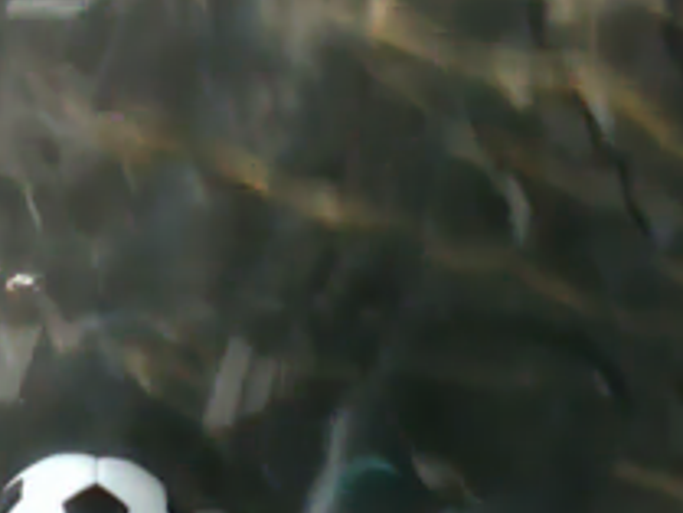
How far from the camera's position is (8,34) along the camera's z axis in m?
0.249

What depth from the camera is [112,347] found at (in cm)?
27.0

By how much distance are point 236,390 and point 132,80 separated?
0.201ft

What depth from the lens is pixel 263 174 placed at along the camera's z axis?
0.260m

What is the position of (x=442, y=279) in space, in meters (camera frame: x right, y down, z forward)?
(0.018, 0.004, 0.268)

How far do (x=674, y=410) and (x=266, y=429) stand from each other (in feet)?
0.237

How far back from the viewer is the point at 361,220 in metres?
0.264

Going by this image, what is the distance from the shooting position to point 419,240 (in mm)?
266

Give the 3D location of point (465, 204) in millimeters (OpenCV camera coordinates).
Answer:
(21, -9, 263)

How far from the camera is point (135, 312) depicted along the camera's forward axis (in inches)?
10.54

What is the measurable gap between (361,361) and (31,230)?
2.52 inches

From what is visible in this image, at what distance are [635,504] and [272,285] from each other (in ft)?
0.253

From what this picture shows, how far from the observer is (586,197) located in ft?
0.867

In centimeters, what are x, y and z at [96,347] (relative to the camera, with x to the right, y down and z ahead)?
(-4.5, 1.7, 27.0)

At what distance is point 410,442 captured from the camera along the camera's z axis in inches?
10.97

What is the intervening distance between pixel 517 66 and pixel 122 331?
3.32 inches

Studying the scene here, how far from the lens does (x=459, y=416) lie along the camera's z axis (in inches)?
10.91
